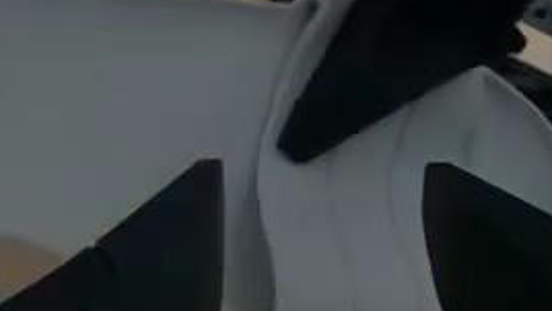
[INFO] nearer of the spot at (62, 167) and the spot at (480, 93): the spot at (62, 167)
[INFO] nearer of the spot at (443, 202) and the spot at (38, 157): the spot at (443, 202)
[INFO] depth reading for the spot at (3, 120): 189 mm
